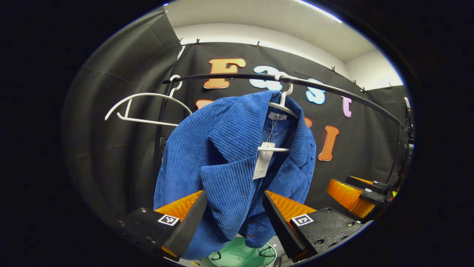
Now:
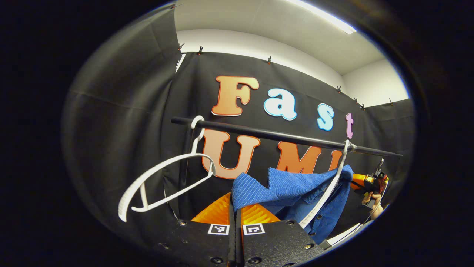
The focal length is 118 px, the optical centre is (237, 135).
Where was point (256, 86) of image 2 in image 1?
[243, 64]
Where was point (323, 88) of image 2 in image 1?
[314, 67]
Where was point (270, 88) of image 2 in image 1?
[257, 66]
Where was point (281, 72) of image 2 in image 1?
[268, 53]
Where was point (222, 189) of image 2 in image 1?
hidden
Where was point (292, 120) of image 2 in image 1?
hidden
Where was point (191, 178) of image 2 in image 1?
hidden
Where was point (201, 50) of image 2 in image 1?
[198, 41]
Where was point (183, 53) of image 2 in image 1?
[183, 45]
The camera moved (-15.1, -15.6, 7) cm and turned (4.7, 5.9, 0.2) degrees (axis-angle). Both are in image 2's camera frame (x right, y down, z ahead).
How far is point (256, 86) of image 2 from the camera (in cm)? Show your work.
Same point in image 1: (243, 64)
Lens distortion: too large to triangulate
Estimated depth ~ 66.7 cm
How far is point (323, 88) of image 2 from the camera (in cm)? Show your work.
Same point in image 1: (314, 67)
Lens distortion: too large to triangulate
Estimated depth ~ 72.2 cm
